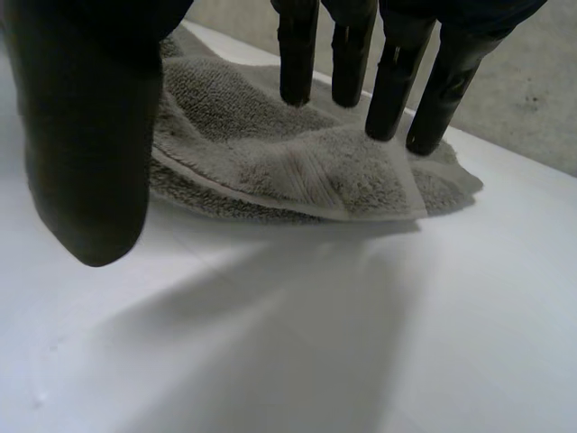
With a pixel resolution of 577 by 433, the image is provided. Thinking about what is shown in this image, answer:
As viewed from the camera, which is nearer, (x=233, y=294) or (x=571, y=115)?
(x=233, y=294)

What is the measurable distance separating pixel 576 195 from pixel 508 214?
194mm

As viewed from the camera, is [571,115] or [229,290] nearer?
[229,290]

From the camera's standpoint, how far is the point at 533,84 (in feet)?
1.661

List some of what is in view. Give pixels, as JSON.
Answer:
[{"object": "towel", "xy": [297, 172]}]

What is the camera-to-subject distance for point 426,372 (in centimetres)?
14.9

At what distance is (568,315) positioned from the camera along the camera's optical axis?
20.8cm

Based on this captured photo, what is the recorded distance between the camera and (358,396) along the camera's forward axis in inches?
5.18

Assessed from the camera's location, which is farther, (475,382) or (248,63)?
(248,63)

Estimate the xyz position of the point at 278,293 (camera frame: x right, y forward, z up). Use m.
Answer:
(-0.003, 0.161, -0.036)

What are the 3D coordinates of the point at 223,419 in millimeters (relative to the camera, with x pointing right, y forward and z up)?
(-20, 113, -66)

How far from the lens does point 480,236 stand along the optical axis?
25.6cm

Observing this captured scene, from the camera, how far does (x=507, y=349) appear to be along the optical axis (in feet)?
0.563

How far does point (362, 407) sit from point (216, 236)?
101mm

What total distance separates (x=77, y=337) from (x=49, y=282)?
0.029 meters

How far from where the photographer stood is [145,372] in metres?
0.118

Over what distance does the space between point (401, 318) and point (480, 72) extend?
516 mm

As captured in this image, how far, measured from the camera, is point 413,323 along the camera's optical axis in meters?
0.170
